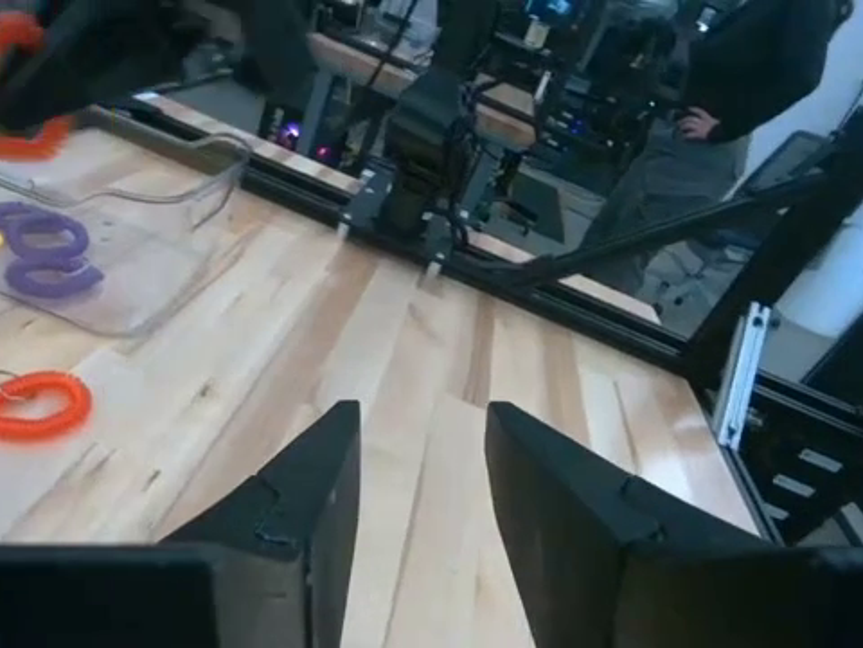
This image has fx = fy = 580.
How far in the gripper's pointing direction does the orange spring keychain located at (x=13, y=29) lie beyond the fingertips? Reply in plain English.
The axial distance from the jaws to the orange spring keychain located at (x=13, y=29) is 16.3 cm.

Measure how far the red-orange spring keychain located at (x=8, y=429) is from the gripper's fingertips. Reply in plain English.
Measured at the fingertips, my distance to the red-orange spring keychain located at (x=8, y=429) is 26.6 cm.

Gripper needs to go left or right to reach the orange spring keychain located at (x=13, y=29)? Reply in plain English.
Relative to the gripper, the orange spring keychain located at (x=13, y=29) is on the left.

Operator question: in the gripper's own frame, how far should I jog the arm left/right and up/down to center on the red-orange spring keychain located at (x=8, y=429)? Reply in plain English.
The alignment correction needed for the red-orange spring keychain located at (x=8, y=429) in the tool frame is 19.4 cm left and 9.0 cm down.

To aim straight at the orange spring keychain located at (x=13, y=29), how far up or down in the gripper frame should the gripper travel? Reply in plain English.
The TCP, moving up or down in the tool frame to center on the orange spring keychain located at (x=13, y=29), needs to go 9.0 cm up.

